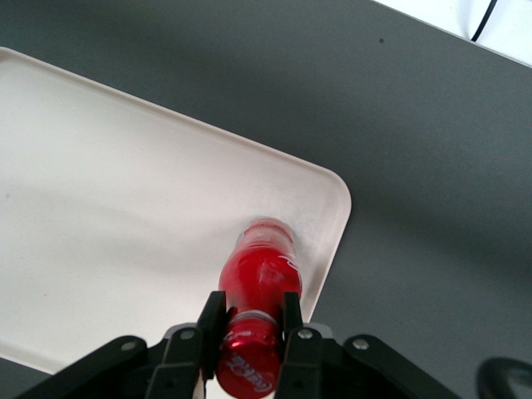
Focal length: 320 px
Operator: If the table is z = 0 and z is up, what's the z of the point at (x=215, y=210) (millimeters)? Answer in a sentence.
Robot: Its height is 0 millimeters.
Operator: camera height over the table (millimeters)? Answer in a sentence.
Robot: The camera is at 312 millimeters.
